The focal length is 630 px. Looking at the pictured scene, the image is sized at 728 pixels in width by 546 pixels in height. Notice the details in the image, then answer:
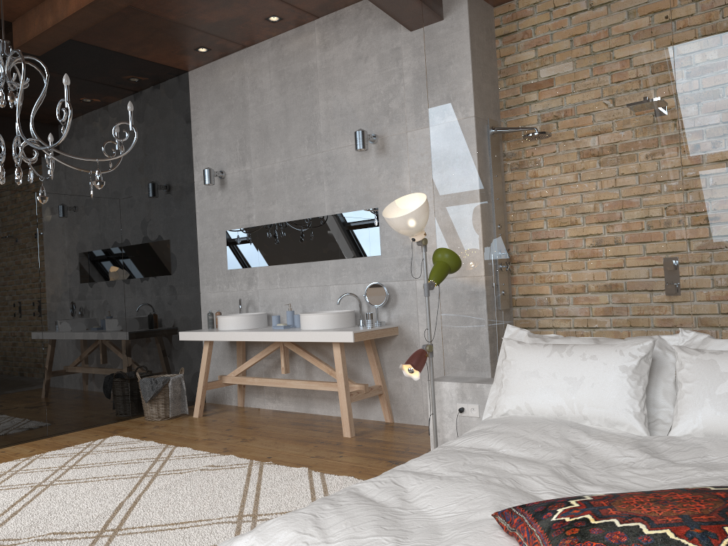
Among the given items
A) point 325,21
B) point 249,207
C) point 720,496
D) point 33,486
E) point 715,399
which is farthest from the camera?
point 249,207

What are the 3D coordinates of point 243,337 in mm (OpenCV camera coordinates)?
(-983, 525, 5143)

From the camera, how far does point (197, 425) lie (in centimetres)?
526

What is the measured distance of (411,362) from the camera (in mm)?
3421

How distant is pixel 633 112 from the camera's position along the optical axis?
3.21 metres

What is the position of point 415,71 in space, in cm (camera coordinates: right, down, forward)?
(39, -152, 475)

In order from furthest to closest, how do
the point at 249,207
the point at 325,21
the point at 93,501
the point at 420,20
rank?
the point at 249,207
the point at 325,21
the point at 420,20
the point at 93,501

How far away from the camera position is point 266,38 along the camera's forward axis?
5.69 meters

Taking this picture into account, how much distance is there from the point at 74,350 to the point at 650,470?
4653 millimetres

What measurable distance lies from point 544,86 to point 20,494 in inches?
147

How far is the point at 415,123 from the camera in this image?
187 inches

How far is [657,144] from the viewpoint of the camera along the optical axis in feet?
10.3

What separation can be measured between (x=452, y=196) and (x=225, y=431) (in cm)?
262

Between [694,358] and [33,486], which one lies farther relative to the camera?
[33,486]

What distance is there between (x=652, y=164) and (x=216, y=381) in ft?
13.4

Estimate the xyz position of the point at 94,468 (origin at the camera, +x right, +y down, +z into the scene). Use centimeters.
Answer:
(-173, 125, 405)

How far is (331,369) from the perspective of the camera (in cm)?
496

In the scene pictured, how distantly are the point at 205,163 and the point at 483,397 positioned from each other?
398 cm

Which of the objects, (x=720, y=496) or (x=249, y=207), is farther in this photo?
(x=249, y=207)

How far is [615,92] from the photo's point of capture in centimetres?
326

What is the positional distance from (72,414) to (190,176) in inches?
99.0

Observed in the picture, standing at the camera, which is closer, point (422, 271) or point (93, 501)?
point (93, 501)

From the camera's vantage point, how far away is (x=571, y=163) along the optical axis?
3.40 metres
